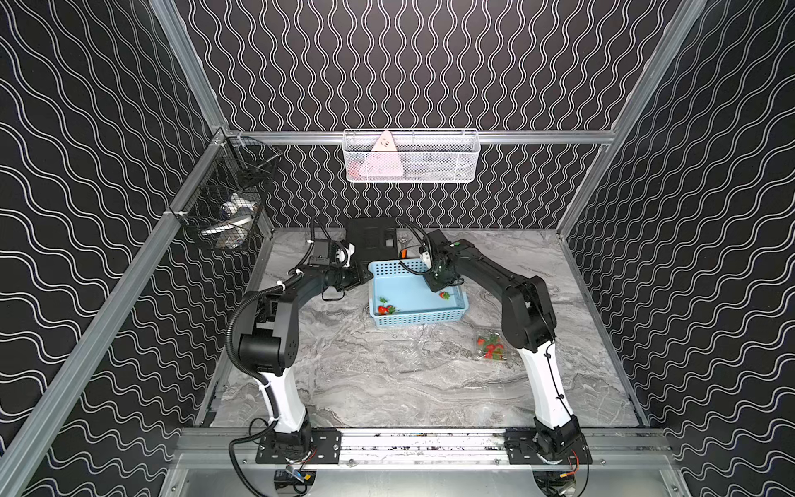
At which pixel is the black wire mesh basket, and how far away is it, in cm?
(222, 210), 85.1 cm
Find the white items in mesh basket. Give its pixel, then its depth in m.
(236, 214), 0.866 m
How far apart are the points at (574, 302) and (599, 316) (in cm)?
11.0
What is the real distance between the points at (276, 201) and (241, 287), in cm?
34.0
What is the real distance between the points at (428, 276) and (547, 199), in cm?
58.4
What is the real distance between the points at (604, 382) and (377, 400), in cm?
62.9
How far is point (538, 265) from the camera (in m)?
1.121
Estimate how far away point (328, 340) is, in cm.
93.8
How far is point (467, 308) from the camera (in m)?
0.914
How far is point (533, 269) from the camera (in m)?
1.103
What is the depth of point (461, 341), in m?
0.939
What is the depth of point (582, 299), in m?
1.028
